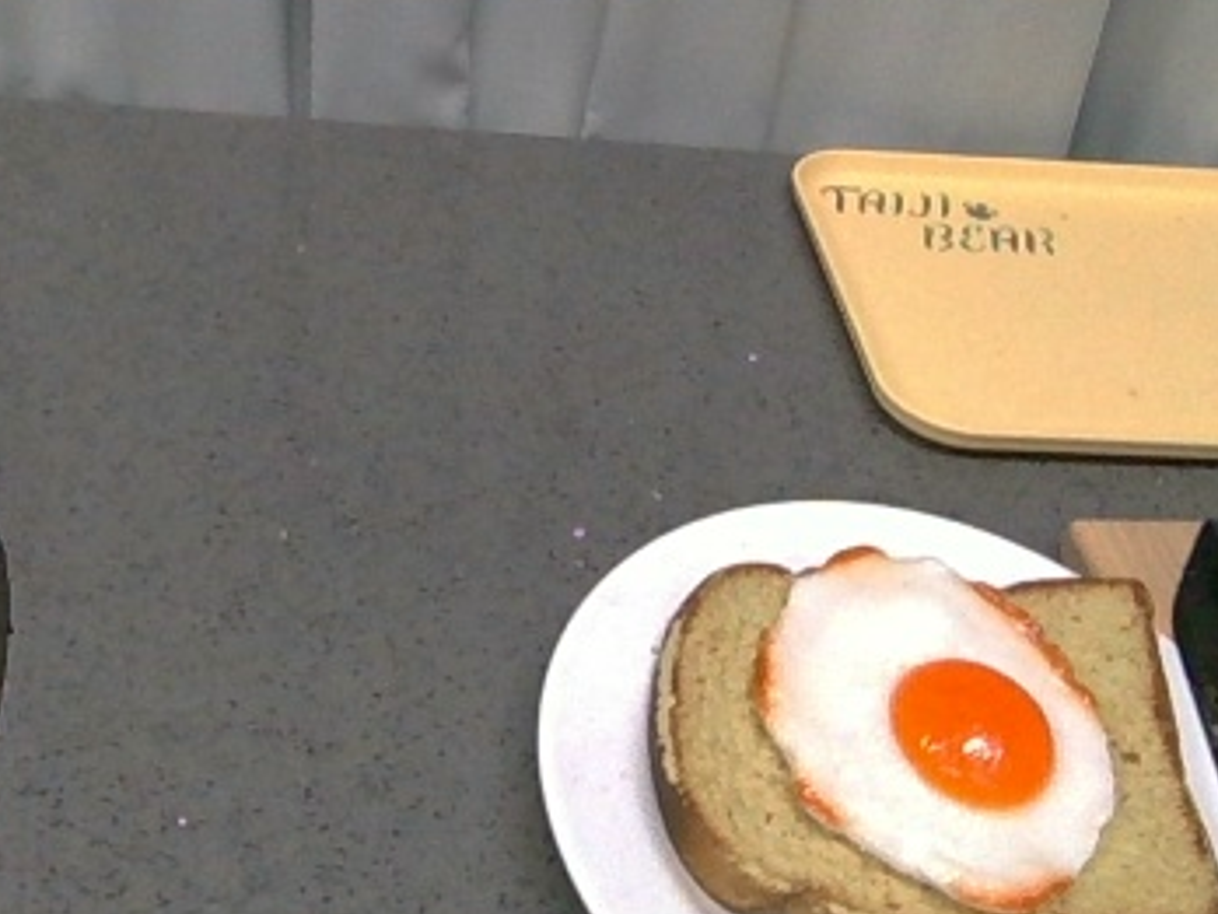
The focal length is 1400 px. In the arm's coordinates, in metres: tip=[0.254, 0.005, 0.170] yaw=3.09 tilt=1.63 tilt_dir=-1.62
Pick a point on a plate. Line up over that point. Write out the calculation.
Plate: pixel (652, 880)
Going straight down, the gripper lands: below the image
Gap right in the image ~ 0.047 m
Gap up in the image ~ 0.164 m
Image right, in the arm's axes = (cos(yaw), sin(yaw)) = (cos(3.09), sin(3.09)) = (-0.999, 0.052)
Image up, in the arm's axes = (-sin(yaw), cos(yaw)) = (-0.052, -0.999)
Move = gap right * image right + gap up * image up = 0.047 * (-0.999, 0.052) + 0.164 * (-0.052, -0.999) = (-0.055, -0.161) m
New position = tip + move = (0.254, 0.005) + (-0.055, -0.161) = (0.199, -0.156) m
Length of the move = sqrt((-0.055)**2 + (-0.161)**2) = 0.170 m
Lined up already (within 0.02 m)? 0.170 >= 0.02, so no
